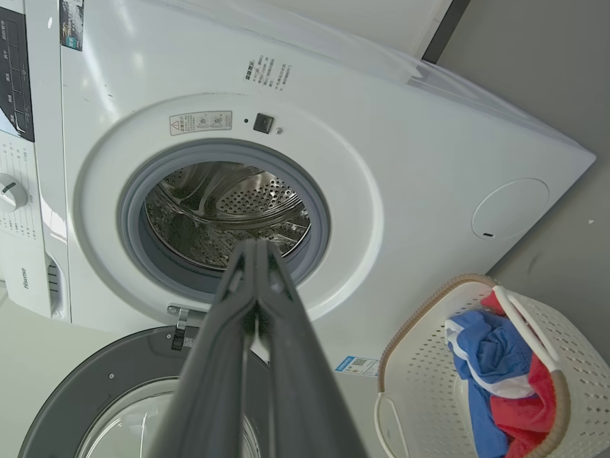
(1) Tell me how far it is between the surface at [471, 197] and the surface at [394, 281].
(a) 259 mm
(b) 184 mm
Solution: (b)
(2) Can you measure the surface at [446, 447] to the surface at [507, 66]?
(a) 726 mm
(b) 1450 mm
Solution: (a)
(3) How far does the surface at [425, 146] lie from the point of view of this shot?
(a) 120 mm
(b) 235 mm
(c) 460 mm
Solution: (c)
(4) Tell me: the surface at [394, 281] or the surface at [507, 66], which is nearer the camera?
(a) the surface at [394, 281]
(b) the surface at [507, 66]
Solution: (a)
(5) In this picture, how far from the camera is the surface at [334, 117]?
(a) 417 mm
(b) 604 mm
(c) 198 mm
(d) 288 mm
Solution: (a)
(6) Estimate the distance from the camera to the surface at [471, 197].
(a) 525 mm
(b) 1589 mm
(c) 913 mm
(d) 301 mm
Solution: (a)
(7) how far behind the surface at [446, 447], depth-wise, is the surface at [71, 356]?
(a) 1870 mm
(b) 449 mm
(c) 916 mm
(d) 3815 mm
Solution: (b)
